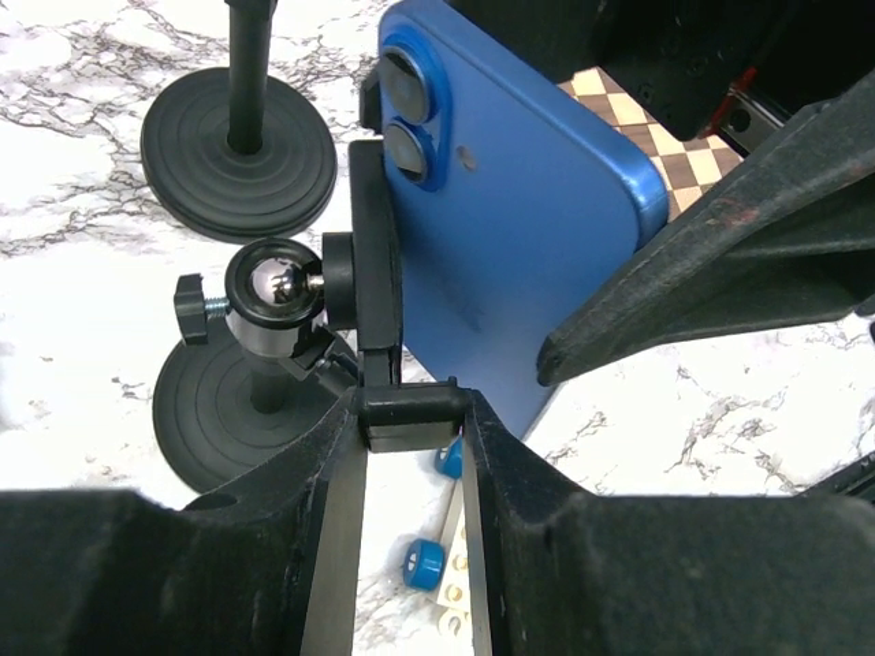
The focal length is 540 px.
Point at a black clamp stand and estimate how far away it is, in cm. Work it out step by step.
Position in the image: (238, 156)
Edge pixels: (143, 164), (305, 98)
Apparent size = sqrt((305 - 143)^2 + (164 - 98)^2) = 175 px
Physical size: about 10.5 cm
Depth = focal length * physical size / apparent size = 540 * 10.5 / 175 = 32.4 cm
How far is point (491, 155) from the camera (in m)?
0.099
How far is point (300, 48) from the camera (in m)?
0.362
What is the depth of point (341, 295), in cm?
15.1
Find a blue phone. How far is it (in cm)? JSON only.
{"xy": [524, 201], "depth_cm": 9.9}
